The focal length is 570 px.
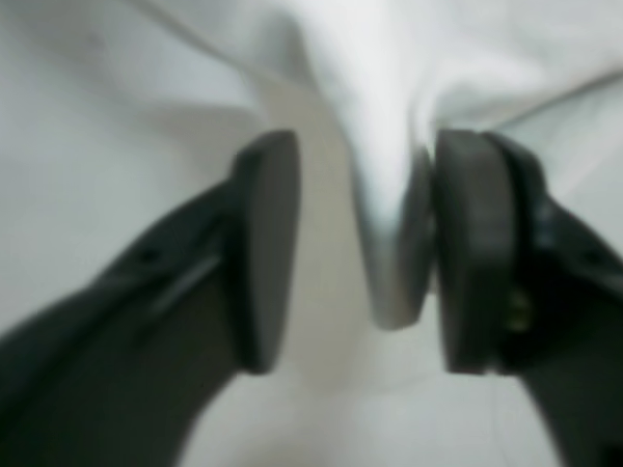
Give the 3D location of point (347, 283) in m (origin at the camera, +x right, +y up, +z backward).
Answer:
(0.010, -0.013, -0.151)

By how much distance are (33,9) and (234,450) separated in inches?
5.20

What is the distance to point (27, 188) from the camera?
0.524 ft

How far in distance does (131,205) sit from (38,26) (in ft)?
0.161

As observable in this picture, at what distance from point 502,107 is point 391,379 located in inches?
3.23

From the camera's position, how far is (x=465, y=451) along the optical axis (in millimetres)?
164

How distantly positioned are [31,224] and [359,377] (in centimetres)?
9.9

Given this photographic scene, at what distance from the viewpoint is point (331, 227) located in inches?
5.75

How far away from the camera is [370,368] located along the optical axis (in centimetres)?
16.0

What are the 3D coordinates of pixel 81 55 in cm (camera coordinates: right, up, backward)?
(-5.6, 4.4, -14.5)

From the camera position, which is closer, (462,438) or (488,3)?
(488,3)

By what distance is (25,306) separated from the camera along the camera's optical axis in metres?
0.170

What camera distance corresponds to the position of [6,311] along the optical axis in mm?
172

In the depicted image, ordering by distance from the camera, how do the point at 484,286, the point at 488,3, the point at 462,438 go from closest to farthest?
the point at 484,286
the point at 488,3
the point at 462,438

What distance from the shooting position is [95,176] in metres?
0.155

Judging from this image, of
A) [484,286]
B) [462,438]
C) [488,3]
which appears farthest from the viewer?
[462,438]

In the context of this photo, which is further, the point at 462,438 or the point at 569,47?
the point at 462,438

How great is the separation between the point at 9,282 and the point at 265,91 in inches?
3.63

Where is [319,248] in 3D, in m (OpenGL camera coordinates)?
(0.003, -0.004, -0.149)

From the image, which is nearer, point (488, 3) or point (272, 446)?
point (488, 3)

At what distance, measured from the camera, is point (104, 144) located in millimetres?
151

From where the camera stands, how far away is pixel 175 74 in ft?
0.466

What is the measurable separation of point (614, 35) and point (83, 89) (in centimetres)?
12.6
